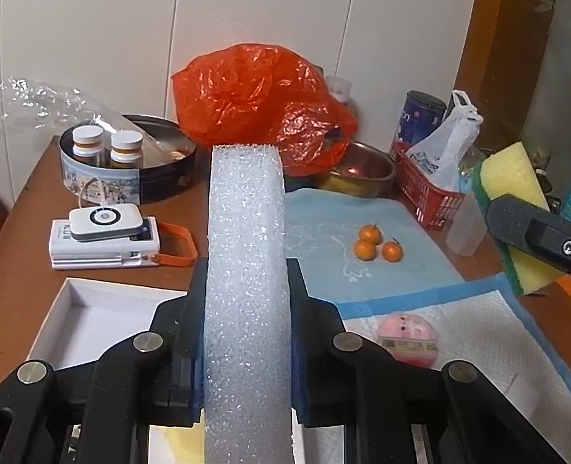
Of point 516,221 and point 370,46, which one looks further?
point 370,46

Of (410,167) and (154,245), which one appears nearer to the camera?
(154,245)

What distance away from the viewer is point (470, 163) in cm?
70.4

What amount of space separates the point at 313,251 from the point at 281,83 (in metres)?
0.278

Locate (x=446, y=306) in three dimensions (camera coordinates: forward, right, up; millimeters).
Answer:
(537, 245, -118)

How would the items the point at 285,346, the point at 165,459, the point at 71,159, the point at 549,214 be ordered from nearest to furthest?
the point at 285,346
the point at 549,214
the point at 165,459
the point at 71,159

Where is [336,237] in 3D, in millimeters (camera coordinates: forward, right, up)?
(639, 86, -10)

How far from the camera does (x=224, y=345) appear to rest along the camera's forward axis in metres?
0.086

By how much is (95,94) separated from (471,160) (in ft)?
2.645

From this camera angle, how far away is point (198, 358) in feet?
0.257

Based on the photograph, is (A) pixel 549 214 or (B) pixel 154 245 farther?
(B) pixel 154 245

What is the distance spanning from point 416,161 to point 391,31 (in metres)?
0.346

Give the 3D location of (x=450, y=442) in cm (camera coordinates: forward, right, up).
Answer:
(6.1, 3.3, -4.2)

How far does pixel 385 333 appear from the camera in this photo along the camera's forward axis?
436mm

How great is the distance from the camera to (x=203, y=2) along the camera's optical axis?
663mm

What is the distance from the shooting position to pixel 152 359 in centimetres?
7.5

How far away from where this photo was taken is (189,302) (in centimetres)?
9.0

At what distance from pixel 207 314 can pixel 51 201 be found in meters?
0.581

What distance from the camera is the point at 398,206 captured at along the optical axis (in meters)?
0.763

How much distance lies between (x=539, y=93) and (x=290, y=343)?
4.165 ft

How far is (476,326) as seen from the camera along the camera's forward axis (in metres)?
0.509

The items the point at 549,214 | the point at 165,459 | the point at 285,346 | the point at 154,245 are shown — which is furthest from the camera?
the point at 154,245

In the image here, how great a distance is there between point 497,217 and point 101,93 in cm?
80.0
